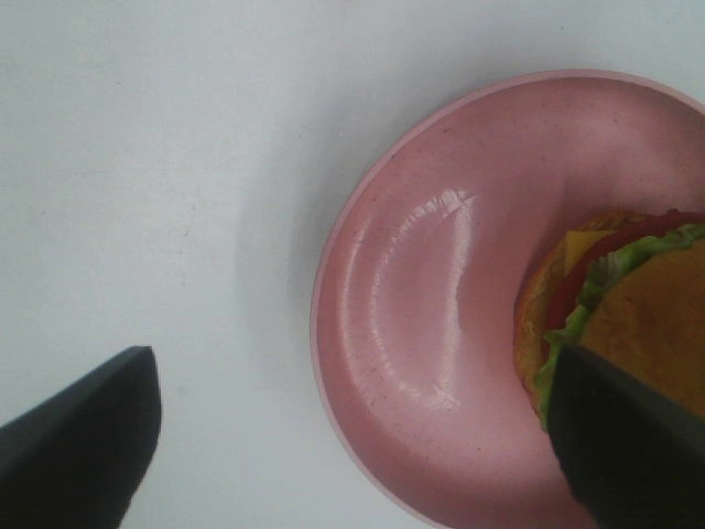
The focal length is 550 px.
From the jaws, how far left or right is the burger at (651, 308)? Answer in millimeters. 100 millimeters right.
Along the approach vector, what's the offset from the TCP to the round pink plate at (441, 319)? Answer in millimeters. ~127 millimeters.
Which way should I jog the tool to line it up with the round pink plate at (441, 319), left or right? Right.
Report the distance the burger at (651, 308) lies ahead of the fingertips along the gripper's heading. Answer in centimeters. ~6.1 centimeters.
